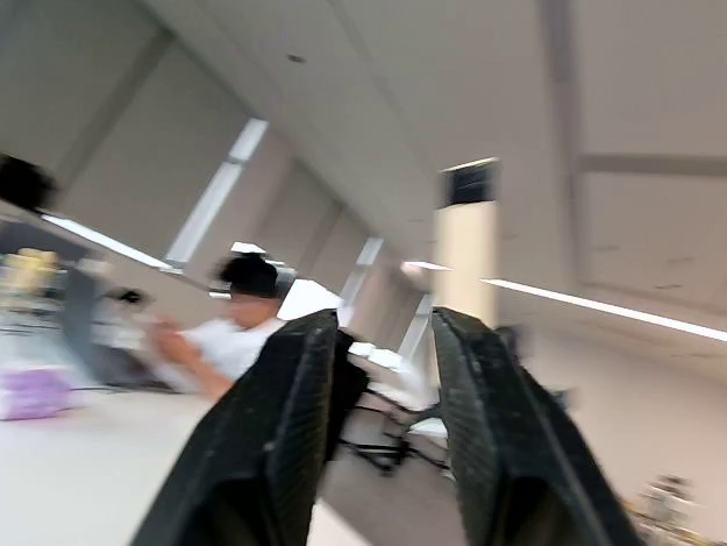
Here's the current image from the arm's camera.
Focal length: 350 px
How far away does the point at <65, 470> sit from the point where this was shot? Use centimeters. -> Roughly 48 centimeters from the viewpoint.
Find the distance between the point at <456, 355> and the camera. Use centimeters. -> The camera is 7 centimeters from the point at <456, 355>.
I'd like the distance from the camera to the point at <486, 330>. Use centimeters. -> Roughly 7 centimeters from the viewpoint.
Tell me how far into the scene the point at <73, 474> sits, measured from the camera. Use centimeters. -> 48 centimeters or so.
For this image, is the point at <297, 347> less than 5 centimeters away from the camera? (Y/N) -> N
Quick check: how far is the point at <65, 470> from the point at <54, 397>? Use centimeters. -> 15 centimeters or so.
